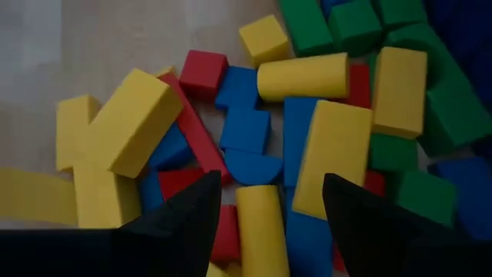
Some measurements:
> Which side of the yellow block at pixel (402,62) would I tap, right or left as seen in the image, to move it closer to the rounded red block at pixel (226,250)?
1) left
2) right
2) right
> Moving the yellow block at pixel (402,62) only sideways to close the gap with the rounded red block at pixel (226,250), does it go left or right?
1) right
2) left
2) left
